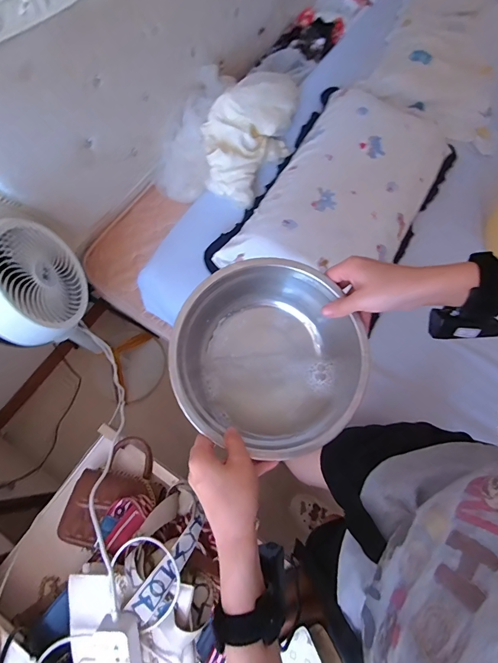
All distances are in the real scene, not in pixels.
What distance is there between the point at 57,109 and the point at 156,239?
408 mm

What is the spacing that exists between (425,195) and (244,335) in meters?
0.817

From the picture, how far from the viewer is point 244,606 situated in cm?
30.5

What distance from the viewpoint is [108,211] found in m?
1.026

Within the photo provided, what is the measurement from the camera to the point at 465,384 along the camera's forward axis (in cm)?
88.3

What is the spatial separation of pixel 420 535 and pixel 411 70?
1.351m

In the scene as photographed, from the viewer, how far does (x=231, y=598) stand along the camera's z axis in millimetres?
309

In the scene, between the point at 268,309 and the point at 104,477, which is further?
the point at 104,477

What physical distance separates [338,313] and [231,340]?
14.5 centimetres

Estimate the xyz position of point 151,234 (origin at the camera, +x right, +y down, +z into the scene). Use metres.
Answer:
(-0.294, -0.293, 1.116)

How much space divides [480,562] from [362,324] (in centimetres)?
25.8

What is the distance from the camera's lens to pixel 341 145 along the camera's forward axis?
3.282 ft

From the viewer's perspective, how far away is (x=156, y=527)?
62.3 centimetres

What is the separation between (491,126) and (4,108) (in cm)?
133.5

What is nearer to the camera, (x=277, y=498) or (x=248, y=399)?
(x=248, y=399)

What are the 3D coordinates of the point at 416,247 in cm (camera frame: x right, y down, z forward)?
(45.7, -23.1, 100.9)

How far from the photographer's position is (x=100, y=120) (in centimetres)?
87.0

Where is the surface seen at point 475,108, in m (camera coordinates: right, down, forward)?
(0.705, -0.696, 1.149)

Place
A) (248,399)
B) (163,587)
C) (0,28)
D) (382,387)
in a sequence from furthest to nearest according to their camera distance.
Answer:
(382,387), (0,28), (163,587), (248,399)

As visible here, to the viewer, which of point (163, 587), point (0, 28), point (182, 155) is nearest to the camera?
point (163, 587)

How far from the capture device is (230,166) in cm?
94.6

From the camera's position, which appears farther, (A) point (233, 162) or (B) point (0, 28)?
(A) point (233, 162)

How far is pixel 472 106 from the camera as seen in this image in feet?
3.771
